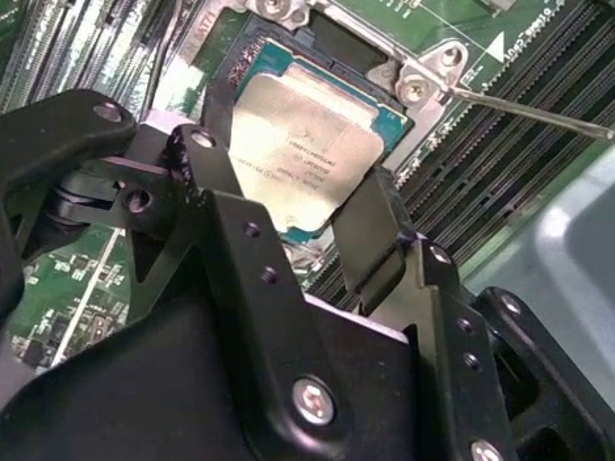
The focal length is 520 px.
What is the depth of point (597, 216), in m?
0.162
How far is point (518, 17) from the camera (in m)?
0.141
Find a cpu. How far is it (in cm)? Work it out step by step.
Location: (302, 149)
Edges: (234, 111), (358, 183)
Size in pixels = √((358 − 234)² + (183 − 111)²) = 143 px
Real size ≈ 4.1 cm
Distance = focal length × real size / size in pixels = 520 × 4.1 / 143 = 14.9 cm
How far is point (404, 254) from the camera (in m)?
0.123
